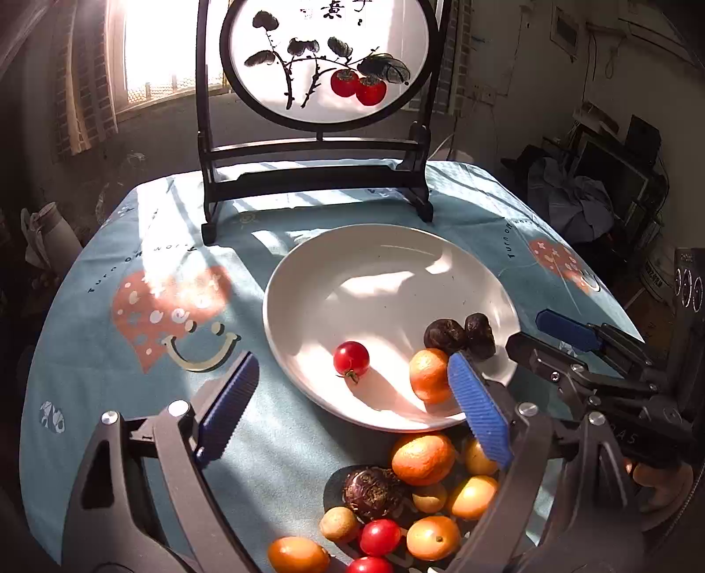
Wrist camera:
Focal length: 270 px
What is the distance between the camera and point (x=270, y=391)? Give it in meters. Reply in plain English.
Along the camera's viewing axis, point (x=270, y=391) is 0.207 meters out.

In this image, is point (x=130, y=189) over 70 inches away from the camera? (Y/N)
N

